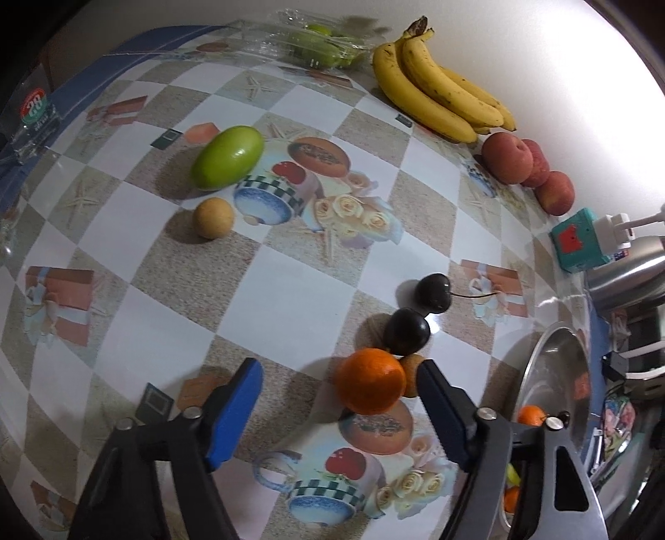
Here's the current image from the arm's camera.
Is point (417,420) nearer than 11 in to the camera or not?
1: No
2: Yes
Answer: 2
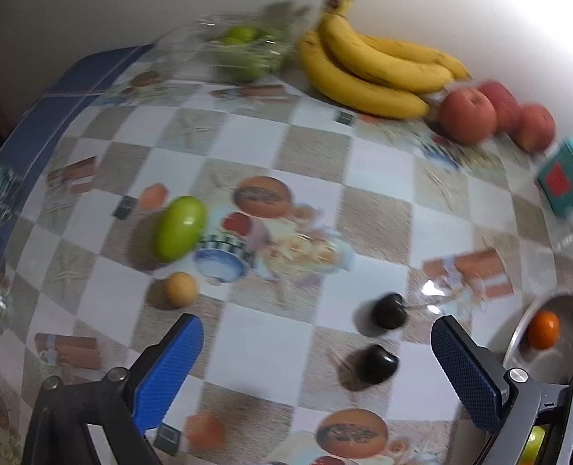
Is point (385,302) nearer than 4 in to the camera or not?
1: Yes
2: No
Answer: 2
